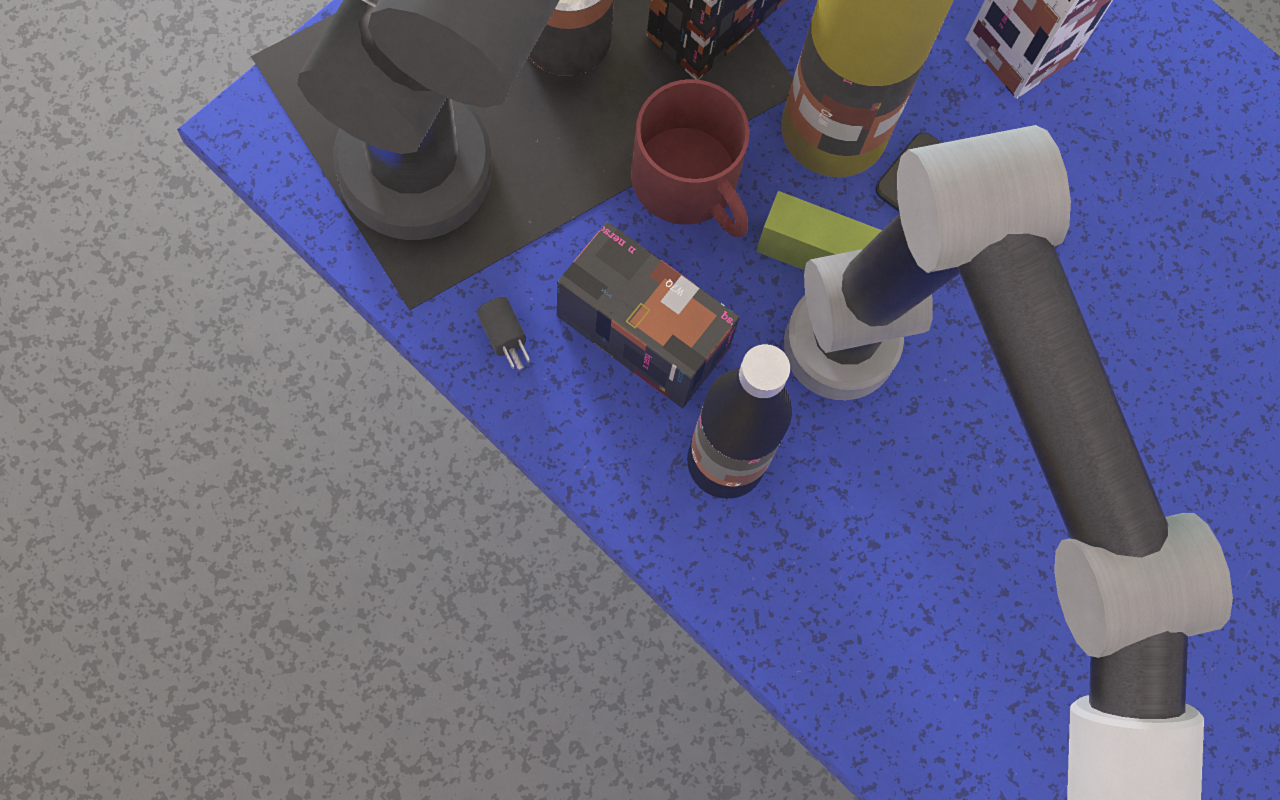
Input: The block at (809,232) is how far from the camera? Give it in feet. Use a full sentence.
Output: The range from the camera to the block at (809,232) is 4.0 feet.
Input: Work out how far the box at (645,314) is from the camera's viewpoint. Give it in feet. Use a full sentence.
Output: The range from the camera to the box at (645,314) is 3.8 feet.
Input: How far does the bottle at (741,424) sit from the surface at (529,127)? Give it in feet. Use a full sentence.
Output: The segment joining the surface at (529,127) and the bottle at (741,424) has a length of 1.2 feet.
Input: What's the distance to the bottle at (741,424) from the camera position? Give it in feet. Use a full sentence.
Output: The bottle at (741,424) has a depth from the camera of 3.5 feet.
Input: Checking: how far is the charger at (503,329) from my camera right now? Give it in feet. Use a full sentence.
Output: Along the camera's viewing axis, the charger at (503,329) is 4.0 feet out.
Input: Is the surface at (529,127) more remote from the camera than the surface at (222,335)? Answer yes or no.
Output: no
